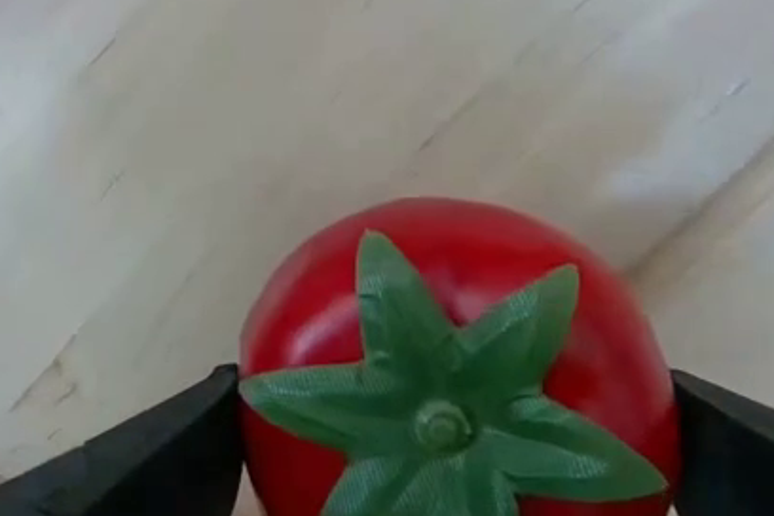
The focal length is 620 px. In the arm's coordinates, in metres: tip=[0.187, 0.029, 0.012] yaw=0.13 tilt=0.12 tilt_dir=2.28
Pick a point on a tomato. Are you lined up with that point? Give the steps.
Tomato: pixel (460, 405)
Going straight down, the gripper lands at: (451, 393)
Offset right in the picture: about 0.000 m
Offset up in the picture: about 0.013 m
Picture right, in the arm's axes = (cos(yaw), sin(yaw)) = (cos(0.13), sin(0.13)) = (0.992, 0.130)
Picture up, in the arm's axes = (-sin(yaw), cos(yaw)) = (-0.130, 0.992)
Move = offset right * picture right + offset up * picture up = 0.000 * (0.992, 0.130) + 0.013 * (-0.130, 0.992) = (-0.002, 0.013) m
New position = tip + move = (0.187, 0.029) + (-0.002, 0.013) = (0.185, 0.042) m
Length of the move = sqrt((-0.002)^2 + 0.013^2) = 0.013 m
Lined up (within 0.02 m)? 0.013 < 0.02, so yes
